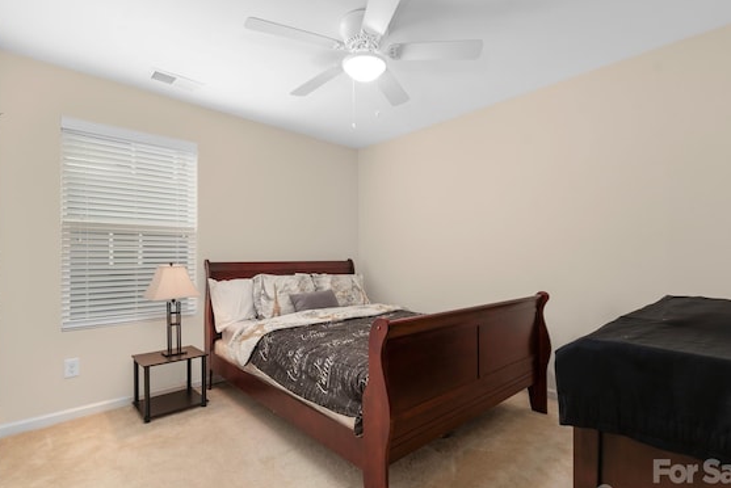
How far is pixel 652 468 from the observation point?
2.18 feet

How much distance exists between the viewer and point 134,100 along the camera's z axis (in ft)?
10.1

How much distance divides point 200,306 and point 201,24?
86.5 inches

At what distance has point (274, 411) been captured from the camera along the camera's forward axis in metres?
2.44

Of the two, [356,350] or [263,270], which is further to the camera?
[263,270]

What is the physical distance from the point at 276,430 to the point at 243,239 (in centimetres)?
183

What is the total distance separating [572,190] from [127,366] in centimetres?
373

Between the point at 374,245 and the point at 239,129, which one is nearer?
the point at 239,129

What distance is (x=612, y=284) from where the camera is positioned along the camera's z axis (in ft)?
8.92

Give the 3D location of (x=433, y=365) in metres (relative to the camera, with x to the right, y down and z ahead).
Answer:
(0.35, 0.62, 1.91)

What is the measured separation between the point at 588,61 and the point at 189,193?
10.8 ft

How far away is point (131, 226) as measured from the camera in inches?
120

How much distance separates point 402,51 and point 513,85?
4.37ft

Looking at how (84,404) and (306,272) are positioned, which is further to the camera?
(306,272)

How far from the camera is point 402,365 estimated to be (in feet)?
5.76

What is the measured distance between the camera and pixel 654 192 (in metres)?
2.55

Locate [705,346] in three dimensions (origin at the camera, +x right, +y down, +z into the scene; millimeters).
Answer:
(643, 196, 705)

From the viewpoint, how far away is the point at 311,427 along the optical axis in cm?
210

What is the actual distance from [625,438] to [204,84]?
3.32 meters

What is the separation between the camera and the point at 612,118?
2.74 metres

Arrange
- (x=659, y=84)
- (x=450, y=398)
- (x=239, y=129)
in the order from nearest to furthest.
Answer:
(x=450, y=398) → (x=659, y=84) → (x=239, y=129)

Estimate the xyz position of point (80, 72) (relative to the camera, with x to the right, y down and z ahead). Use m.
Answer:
(-2.09, -1.25, 2.84)

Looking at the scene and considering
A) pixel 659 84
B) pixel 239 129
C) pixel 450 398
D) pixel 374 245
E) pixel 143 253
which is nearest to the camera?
pixel 450 398
